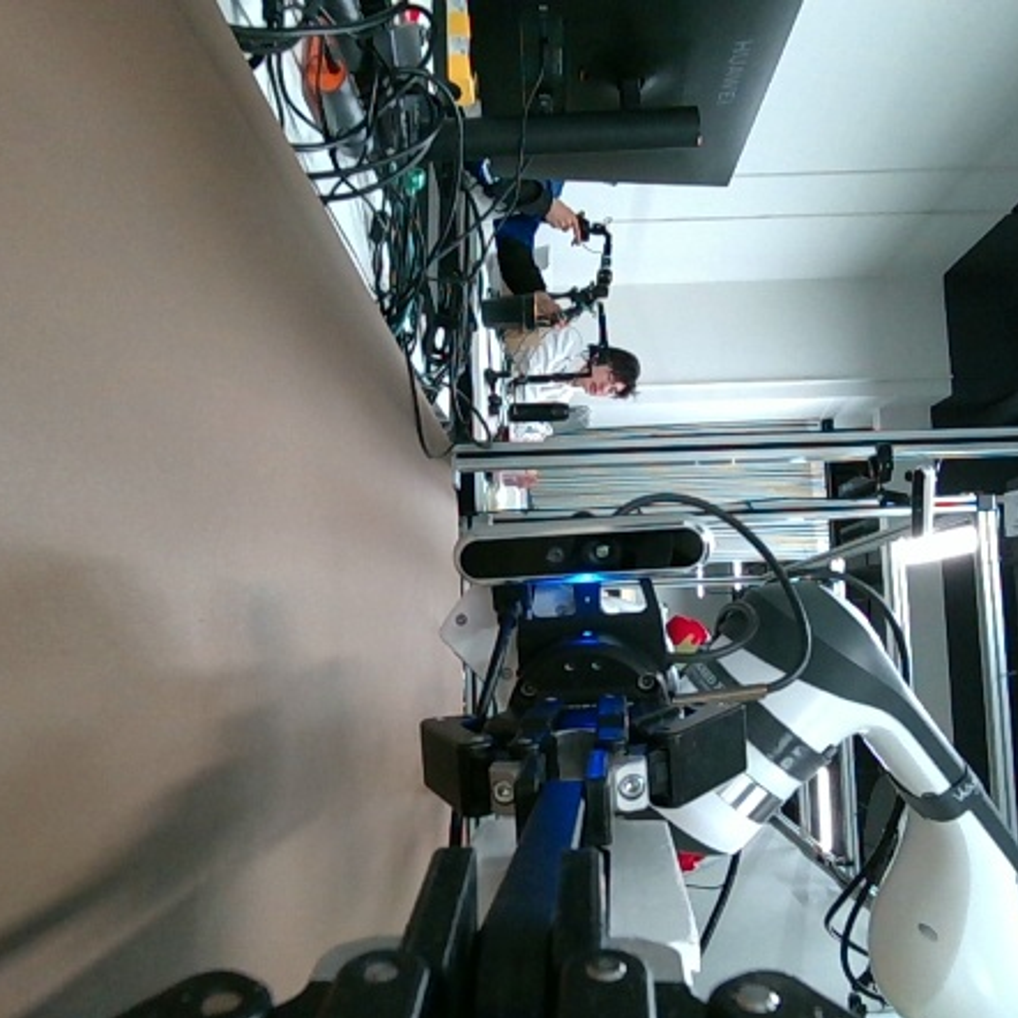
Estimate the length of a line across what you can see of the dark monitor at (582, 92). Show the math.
Actual span: about 30.0 cm
Opposite edges: (480, 92), (763, 92)
Apparent span = 763 - 480 = 283 px
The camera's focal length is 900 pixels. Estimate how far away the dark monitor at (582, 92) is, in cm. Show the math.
Depth = focal length * actual span / apparent span = 900 * 30.0 / 283 = 95.4 cm
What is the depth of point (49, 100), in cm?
30.3
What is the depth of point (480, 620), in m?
0.448
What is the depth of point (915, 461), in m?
1.440
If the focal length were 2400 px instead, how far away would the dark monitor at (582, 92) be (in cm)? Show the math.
Depth = focal length * actual span / apparent span = 2400 * 30.0 / 283 = 254.4 cm
